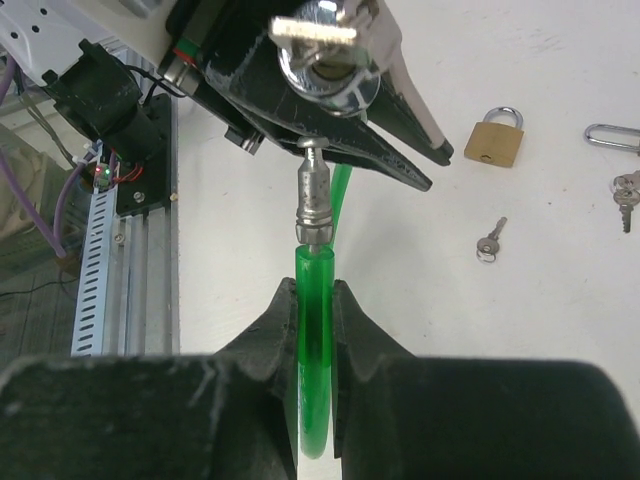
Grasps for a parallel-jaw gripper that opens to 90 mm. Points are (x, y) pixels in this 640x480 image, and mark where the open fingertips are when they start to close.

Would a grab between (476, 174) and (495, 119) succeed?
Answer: Yes

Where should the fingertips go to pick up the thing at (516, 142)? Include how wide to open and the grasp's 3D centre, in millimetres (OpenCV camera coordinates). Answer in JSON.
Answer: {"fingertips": [[459, 140], [528, 155]], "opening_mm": 70, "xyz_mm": [176, -98, 398]}

